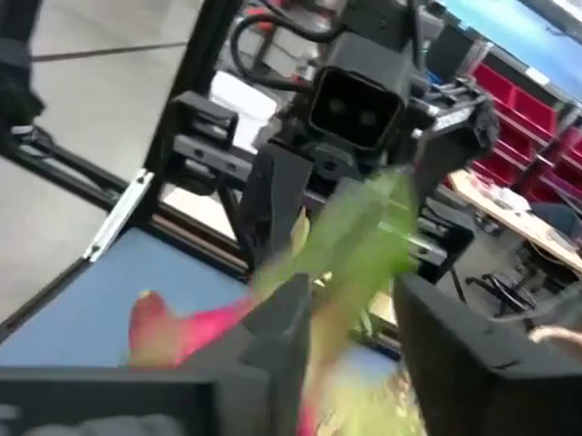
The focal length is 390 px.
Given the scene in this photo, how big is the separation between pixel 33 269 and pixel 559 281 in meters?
3.35

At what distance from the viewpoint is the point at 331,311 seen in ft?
0.40

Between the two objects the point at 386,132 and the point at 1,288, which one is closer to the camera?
the point at 386,132

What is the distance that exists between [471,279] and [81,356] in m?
3.27

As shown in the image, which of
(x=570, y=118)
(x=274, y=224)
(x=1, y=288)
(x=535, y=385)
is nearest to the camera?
(x=535, y=385)

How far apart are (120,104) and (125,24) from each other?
5.718ft

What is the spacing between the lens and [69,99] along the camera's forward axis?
2.45 meters

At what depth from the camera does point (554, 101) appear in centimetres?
362.3

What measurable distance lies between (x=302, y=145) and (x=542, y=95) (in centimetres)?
433.3

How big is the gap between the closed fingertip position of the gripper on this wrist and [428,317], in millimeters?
32

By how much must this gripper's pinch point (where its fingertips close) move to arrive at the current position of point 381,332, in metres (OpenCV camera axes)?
(0.148, 0.188, 0.590)

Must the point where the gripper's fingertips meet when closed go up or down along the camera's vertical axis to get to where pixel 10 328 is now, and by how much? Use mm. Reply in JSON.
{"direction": "down", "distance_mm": 99}

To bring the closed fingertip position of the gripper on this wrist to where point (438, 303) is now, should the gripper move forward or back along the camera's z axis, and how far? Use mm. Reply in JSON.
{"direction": "back", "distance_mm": 28}

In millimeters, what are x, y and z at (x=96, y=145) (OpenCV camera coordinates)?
(-1070, -398, 2216)

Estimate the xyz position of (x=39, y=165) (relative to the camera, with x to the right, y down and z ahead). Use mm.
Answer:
(-394, -83, 634)

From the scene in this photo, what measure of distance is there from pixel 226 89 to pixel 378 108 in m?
2.15

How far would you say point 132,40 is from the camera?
368.6cm

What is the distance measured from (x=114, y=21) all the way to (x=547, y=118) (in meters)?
4.30

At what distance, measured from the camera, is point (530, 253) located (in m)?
3.06

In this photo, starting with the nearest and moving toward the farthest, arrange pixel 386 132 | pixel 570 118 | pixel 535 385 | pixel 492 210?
pixel 535 385 < pixel 386 132 < pixel 492 210 < pixel 570 118

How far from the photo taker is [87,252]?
1.827ft

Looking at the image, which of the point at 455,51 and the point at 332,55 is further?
the point at 455,51

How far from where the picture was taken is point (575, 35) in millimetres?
3769

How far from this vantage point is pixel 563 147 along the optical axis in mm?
3697

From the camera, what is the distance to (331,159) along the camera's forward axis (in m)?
0.22

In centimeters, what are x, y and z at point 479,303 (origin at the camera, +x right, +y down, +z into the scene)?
(146.1, 66.1, 293.5)
